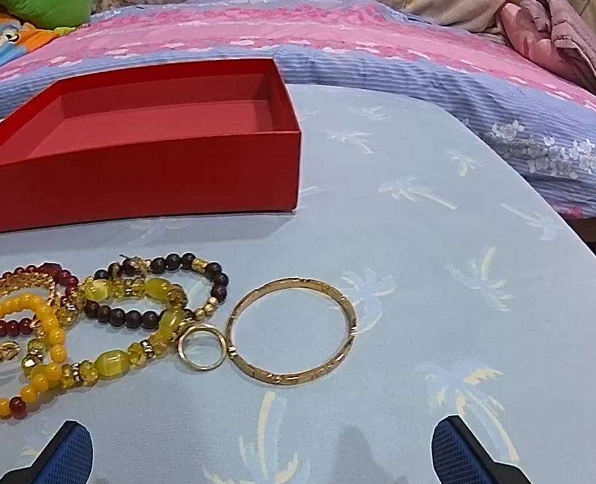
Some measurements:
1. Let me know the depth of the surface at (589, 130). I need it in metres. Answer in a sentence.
The surface at (589, 130) sits 0.560 meters from the camera.
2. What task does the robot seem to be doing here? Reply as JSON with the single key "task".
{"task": "putting the jewelry into the box"}
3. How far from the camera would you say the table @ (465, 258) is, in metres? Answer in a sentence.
Along the camera's viewing axis, the table @ (465, 258) is 0.232 meters out.
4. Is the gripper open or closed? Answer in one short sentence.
The gripper is open.
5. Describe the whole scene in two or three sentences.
An open red box sits on a pale blue surface printed with palm trees, with beaded jewelry, a small ring and a gold-colored bangle lying in front of it. Behind the surface is a bed-like area covered in pink and bluish-purple patterned fabric. Two dark gripper fingertips show at the bottom of the view.
